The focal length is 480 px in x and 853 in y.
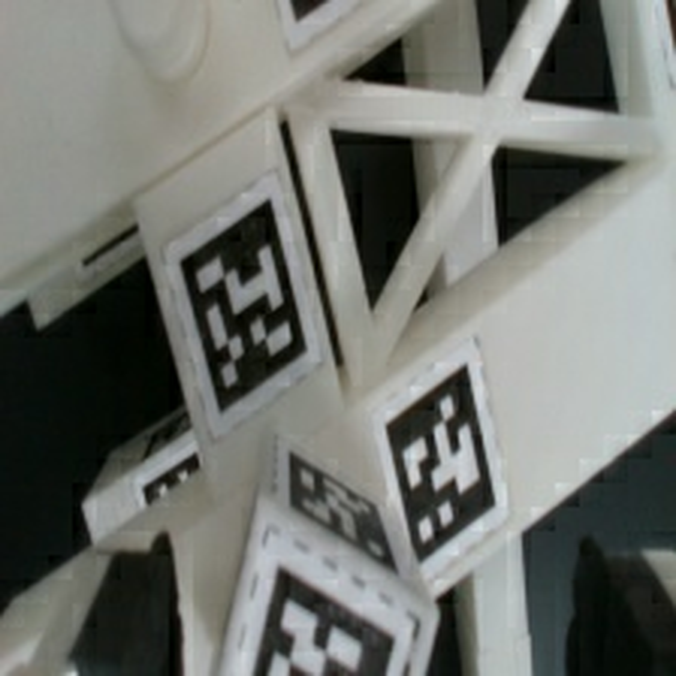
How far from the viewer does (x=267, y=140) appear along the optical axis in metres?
0.104

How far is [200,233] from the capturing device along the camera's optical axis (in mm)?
104

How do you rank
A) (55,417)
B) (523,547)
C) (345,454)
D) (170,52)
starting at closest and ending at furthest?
(170,52)
(345,454)
(55,417)
(523,547)

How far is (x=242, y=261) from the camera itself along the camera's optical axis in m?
0.106

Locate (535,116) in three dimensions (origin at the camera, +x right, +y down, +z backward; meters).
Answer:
(0.049, -0.031, -0.121)

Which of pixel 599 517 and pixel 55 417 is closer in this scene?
pixel 55 417

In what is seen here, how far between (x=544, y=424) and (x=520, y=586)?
95 mm

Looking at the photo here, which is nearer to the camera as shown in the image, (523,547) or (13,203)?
(13,203)

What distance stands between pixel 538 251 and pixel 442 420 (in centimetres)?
3.5

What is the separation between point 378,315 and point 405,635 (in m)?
0.049

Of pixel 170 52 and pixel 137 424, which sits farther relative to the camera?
pixel 137 424

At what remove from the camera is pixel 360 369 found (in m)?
0.116

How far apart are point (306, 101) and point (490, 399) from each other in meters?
0.059

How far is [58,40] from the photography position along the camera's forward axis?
0.097 meters

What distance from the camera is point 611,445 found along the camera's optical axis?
0.119 metres

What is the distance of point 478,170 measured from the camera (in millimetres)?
120

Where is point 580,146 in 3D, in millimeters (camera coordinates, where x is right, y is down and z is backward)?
(62, -27, -125)

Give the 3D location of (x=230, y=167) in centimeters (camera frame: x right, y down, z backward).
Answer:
(-2.4, -2.0, -10.4)

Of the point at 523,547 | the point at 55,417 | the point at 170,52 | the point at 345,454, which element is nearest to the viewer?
the point at 170,52

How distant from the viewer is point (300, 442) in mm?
110

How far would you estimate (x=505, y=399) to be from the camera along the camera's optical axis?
0.116 meters

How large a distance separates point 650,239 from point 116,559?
12.4 centimetres

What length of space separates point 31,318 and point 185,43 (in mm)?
138
